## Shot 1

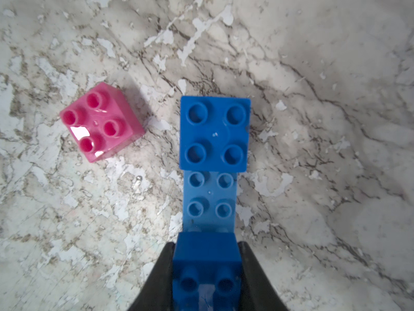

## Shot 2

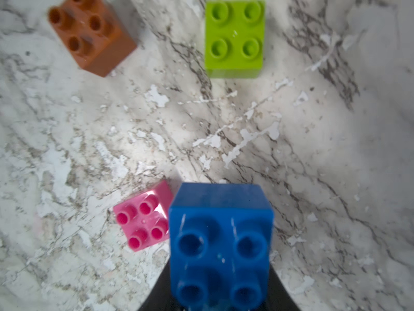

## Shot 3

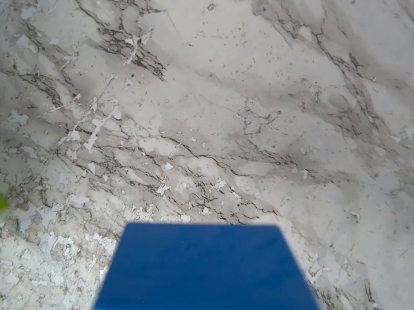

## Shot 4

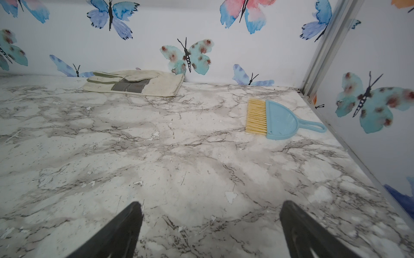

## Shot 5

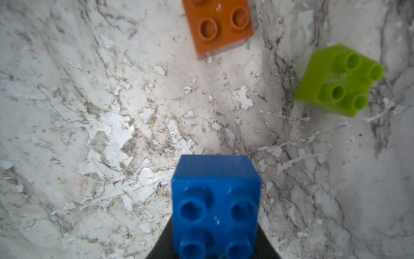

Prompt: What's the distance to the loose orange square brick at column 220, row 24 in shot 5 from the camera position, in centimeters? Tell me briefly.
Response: About 7.3 centimeters.

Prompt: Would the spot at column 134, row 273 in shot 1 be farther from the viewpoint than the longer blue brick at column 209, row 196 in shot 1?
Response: yep

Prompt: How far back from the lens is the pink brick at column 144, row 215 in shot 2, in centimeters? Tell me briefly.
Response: Its depth is about 10.7 centimeters.

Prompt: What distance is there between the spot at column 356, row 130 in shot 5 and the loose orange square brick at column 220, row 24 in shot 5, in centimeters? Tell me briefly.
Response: About 13.0 centimeters, straight-line.

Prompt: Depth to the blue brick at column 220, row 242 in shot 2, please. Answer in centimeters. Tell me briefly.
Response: The camera is 6.1 centimeters from the blue brick at column 220, row 242 in shot 2.

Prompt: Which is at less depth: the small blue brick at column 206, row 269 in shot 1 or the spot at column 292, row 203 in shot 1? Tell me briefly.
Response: The nearer one is the small blue brick at column 206, row 269 in shot 1.

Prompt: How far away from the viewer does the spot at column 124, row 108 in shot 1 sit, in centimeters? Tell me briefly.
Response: I'd say 10.4 centimeters.

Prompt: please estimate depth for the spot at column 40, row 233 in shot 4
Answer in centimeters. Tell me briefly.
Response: That's 15.6 centimeters.

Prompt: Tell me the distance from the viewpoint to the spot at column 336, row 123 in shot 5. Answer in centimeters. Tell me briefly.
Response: Looks like 11.3 centimeters.

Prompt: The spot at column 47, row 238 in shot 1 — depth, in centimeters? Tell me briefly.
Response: 12.5 centimeters or so.

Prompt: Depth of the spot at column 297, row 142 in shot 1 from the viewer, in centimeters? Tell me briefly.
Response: The spot at column 297, row 142 in shot 1 sits about 11.9 centimeters away.

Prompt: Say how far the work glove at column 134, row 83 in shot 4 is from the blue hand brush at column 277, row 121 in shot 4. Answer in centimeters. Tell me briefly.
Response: My estimate is 37.6 centimeters.

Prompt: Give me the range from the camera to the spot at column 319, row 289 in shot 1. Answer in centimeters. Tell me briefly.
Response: That's 13.3 centimeters.

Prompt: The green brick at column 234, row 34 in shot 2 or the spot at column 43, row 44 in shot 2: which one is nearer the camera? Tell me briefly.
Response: The green brick at column 234, row 34 in shot 2 is nearer.

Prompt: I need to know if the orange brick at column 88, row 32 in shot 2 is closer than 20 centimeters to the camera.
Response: yep

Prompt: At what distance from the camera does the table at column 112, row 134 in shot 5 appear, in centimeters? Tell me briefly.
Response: Roughly 10.3 centimeters.

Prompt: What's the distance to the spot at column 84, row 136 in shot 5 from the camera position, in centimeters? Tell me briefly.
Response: It's about 10.1 centimeters away.

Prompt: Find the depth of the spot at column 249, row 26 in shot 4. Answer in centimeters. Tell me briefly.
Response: Depth: 38.2 centimeters.

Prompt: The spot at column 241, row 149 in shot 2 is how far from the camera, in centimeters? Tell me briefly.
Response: Depth: 11.9 centimeters.

